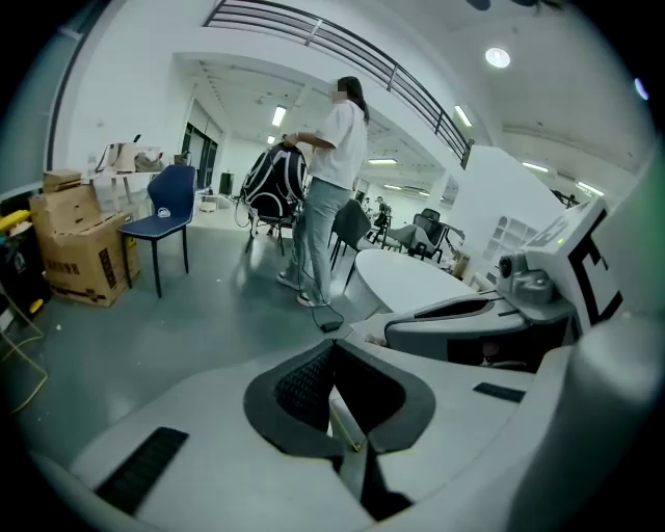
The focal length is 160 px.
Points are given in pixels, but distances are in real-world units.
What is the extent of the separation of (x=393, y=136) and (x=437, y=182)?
1.638 meters

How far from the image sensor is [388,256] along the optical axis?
0.501 metres

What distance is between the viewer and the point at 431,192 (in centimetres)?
350.5

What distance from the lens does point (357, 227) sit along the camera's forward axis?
1389 millimetres

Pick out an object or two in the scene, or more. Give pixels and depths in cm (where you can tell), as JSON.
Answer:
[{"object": "blue chair", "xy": [166, 213]}, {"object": "person", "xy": [329, 178], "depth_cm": 84.3}]

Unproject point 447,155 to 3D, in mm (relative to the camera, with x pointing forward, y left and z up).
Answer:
(2845, -2772, 2545)

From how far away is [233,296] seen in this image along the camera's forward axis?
1021 millimetres

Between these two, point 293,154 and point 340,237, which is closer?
point 293,154

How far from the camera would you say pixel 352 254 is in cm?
270.2

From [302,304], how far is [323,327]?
10.30 inches

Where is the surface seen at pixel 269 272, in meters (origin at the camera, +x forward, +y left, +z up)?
(1.452, 0.601, -0.114)

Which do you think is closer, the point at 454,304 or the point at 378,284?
the point at 454,304

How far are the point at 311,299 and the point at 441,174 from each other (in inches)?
172.24

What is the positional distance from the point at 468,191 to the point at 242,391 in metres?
5.555

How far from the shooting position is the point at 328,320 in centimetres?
112.7

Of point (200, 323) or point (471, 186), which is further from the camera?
point (471, 186)

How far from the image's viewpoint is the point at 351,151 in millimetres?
798

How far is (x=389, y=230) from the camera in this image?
2.106 m
